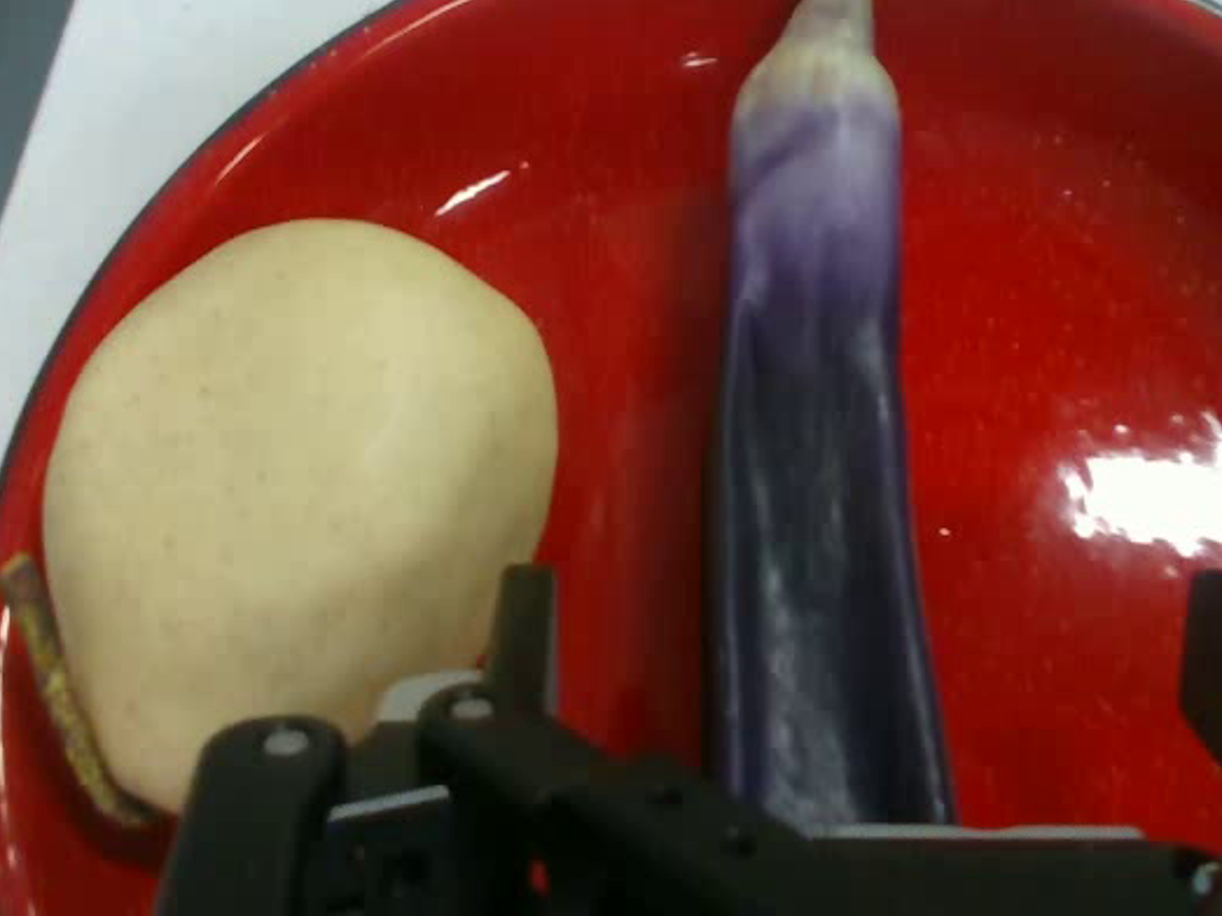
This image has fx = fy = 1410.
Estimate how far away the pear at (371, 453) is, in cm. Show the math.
True span ≈ 8.1 cm
Opposite edges: (49, 592), (553, 375)
Apparent span = sqrt((553 - 49)^2 + (592 - 375)^2) = 549 px
Depth = focal length * true span / apparent span = 1410 * 8.1 / 549 = 20.8 cm
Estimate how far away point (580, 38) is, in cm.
26.5
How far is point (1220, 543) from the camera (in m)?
0.237
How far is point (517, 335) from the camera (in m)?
0.220
